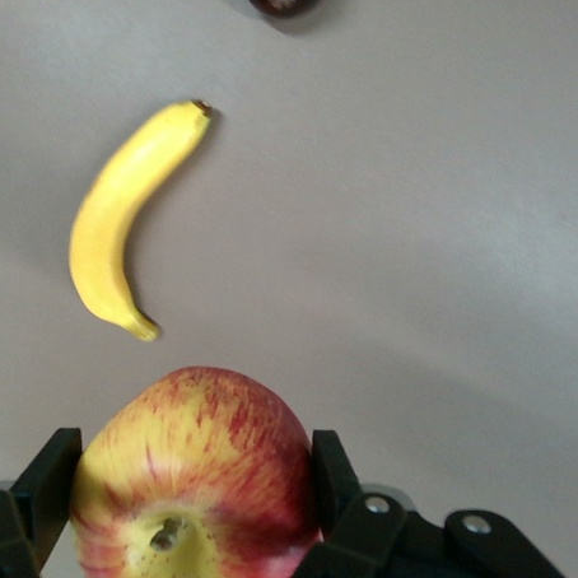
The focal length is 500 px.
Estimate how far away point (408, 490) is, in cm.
41.7
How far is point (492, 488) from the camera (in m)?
0.406
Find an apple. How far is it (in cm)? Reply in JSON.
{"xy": [192, 485], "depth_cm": 12.0}
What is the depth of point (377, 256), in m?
0.379
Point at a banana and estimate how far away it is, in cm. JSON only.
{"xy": [169, 135], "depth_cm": 34.9}
